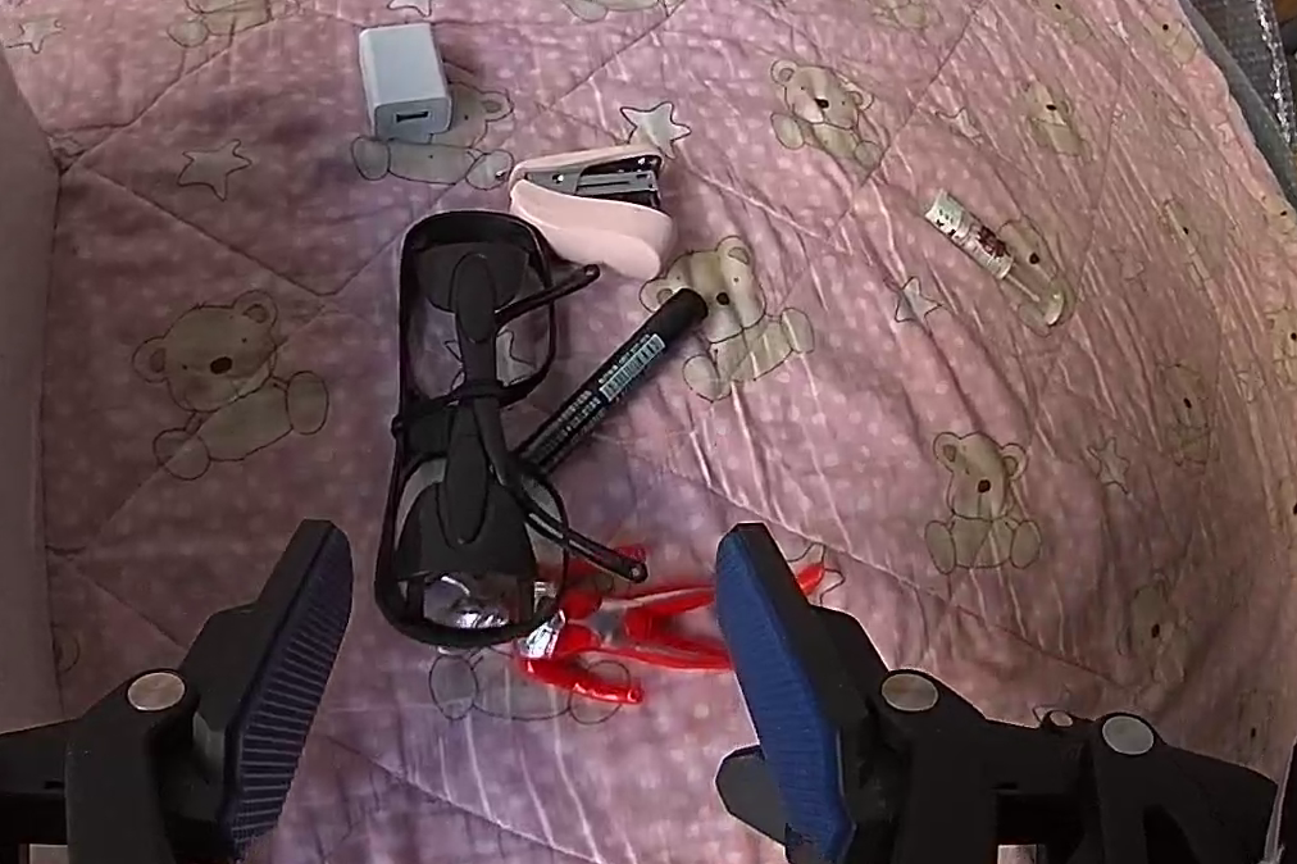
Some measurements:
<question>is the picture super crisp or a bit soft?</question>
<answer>a bit soft</answer>
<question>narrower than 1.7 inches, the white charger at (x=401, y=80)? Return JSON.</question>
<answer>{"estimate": true}</answer>
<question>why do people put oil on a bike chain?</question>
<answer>it cuts down friction and wear and helps keep rust away.</answer>
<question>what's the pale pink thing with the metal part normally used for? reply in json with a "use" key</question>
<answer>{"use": "stapling sheets of paper together"}</answer>
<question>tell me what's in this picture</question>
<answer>a gripper with blue pads is reaching over a pink teddy bear quilt scattered with small things like a stapler, a charger plug, a black marker, a small vial, something red and a black item with straps.</answer>
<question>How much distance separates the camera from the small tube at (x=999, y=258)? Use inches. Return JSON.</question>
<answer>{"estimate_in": 12.2}</answer>
